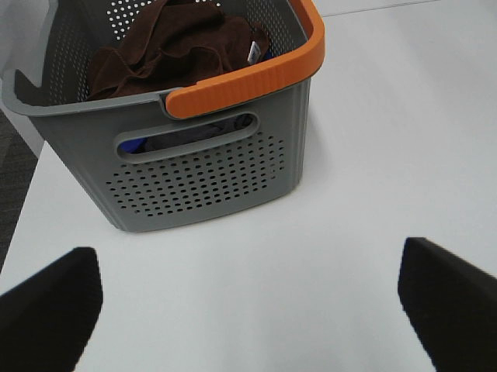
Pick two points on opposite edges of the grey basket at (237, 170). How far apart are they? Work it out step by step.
True span ≈ 28.9 cm
Opposite edges: (35, 65), (289, 190)
Apparent span = √((289 - 35)² + (190 - 65)²) = 283 px
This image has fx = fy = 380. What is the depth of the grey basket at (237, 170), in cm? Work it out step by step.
Distance = focal length · true span / apparent span = 380 · 28.9 / 283 = 38.8 cm
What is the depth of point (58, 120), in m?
0.284
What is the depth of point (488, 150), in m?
0.463
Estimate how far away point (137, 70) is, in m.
0.537
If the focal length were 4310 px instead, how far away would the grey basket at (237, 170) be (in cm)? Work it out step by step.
Distance = focal length · true span / apparent span = 4310 · 28.9 / 283 = 440.1 cm
